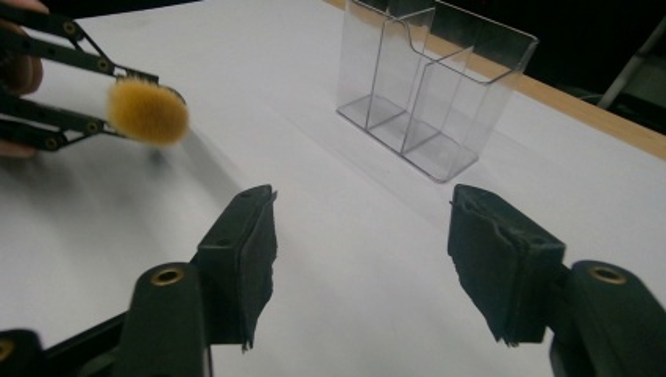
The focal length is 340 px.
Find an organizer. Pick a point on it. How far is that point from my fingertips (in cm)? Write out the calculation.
Where the fingertips would meet: at (359, 208), depth ≈ 11.2 cm
Organizer: at (432, 95), depth ≈ 23.5 cm
Forward = object depth - fingertip depth = 23.5 - 11.2 = 12.3 cm
Right of the fingertips ≈ 6.0 cm
Down from the fingertips ≈ -7.1 cm
Straight-line distance = sqrt(forward^2 + right^2 + down^2) = sqrt(12.3^2 + 6.0^2 + (-7.1)^2) = 15.4 cm
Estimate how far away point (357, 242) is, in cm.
22.1
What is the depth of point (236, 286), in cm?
6.6
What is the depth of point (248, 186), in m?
0.247
